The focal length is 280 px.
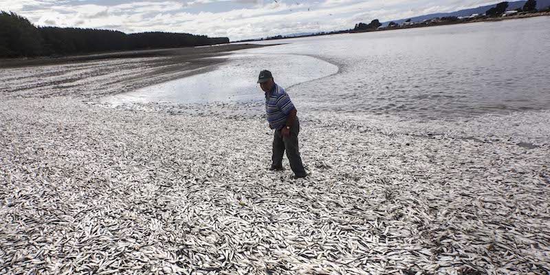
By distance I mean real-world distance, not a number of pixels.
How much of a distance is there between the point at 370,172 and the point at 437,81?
19901 mm

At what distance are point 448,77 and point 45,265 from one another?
95.7ft

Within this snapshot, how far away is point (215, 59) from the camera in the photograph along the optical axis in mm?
59594

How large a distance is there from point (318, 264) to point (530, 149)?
9.59 metres

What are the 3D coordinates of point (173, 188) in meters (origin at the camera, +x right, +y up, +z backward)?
(-2.85, -1.42, -7.86)

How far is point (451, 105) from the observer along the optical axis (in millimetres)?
16766

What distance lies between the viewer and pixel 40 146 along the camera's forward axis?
11.6m

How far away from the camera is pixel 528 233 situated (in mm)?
5359

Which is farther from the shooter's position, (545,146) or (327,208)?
(545,146)

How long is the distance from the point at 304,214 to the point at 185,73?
119 ft

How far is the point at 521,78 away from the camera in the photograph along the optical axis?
21969 mm

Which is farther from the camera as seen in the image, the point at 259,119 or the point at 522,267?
the point at 259,119

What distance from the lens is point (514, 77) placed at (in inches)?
883

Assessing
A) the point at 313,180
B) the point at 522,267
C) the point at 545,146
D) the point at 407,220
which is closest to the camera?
the point at 522,267

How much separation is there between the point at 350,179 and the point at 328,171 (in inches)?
30.2

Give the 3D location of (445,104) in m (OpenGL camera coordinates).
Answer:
(10.51, 2.05, -17.17)

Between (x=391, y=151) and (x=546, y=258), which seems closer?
(x=546, y=258)

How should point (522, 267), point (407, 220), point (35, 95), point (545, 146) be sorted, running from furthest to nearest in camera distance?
1. point (35, 95)
2. point (545, 146)
3. point (407, 220)
4. point (522, 267)

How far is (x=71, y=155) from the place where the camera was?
34.6 feet

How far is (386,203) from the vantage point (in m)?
6.67

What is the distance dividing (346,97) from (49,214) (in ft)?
59.9

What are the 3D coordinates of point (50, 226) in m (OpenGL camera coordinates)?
(-4.98, -1.98, -6.20)

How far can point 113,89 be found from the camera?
27328 mm
